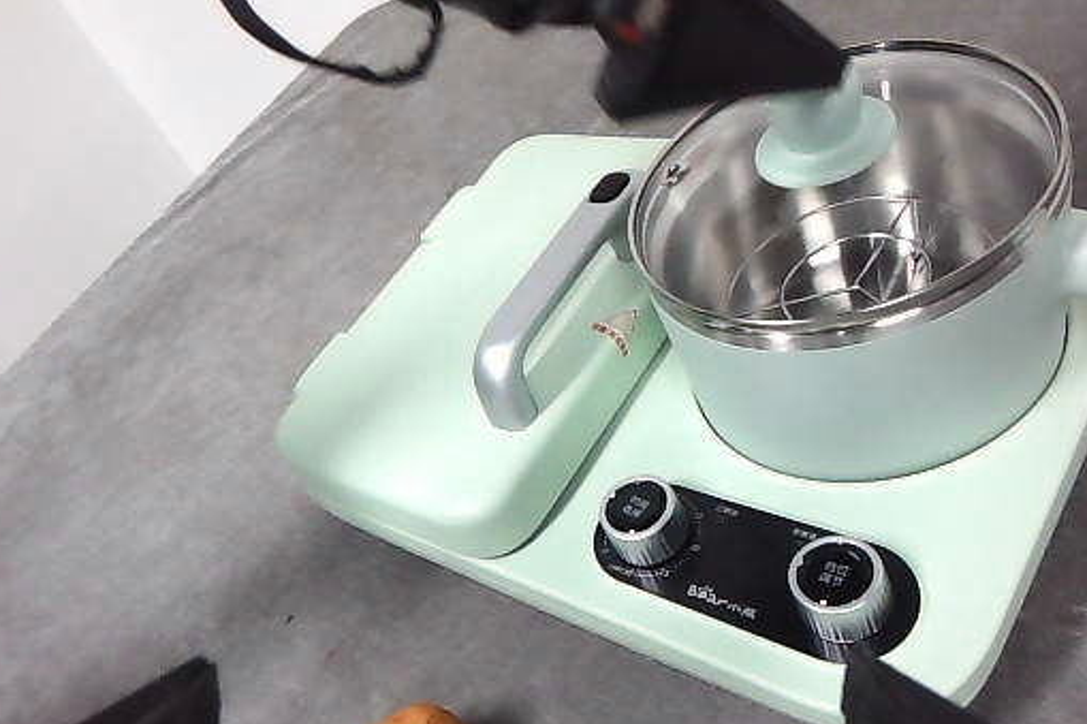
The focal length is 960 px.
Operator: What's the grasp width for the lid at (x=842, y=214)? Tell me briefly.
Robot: About 0.085 m across.
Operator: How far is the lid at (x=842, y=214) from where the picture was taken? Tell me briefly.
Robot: Around 0.385 m.
